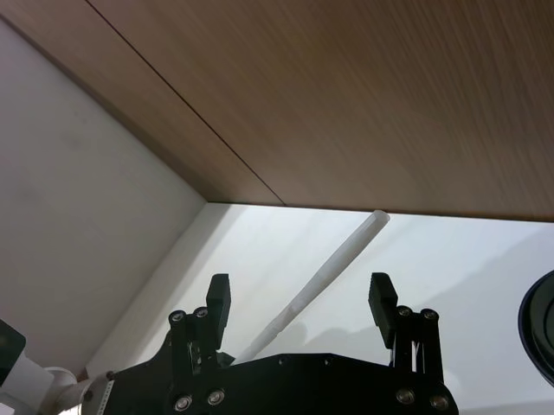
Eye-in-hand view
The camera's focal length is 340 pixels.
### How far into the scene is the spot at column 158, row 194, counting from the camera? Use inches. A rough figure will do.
34 in

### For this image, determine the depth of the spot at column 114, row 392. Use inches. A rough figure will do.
11 in

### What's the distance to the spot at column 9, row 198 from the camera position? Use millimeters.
695 mm

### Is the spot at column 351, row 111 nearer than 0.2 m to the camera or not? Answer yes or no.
no

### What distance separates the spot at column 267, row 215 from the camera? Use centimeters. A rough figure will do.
70 cm

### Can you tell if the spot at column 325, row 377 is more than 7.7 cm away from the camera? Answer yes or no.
yes

